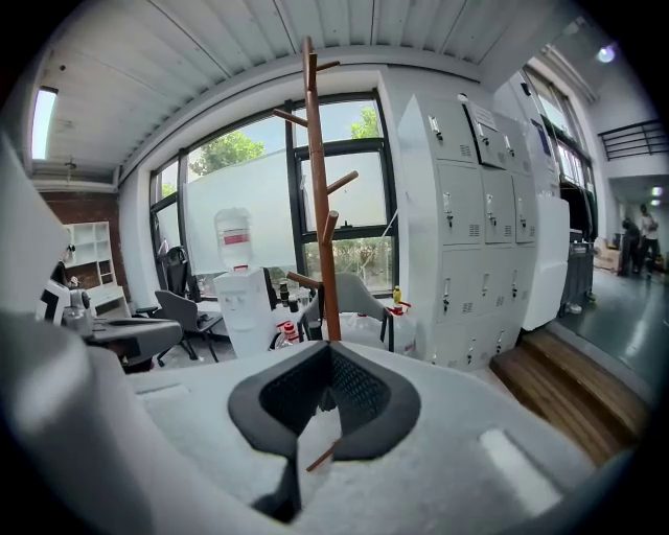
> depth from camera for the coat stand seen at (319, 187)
0.32 metres
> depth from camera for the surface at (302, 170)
1.39 metres
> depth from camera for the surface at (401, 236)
1.25 metres
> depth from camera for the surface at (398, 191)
1.21 metres
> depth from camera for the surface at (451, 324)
0.77 metres
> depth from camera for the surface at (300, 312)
1.41 metres
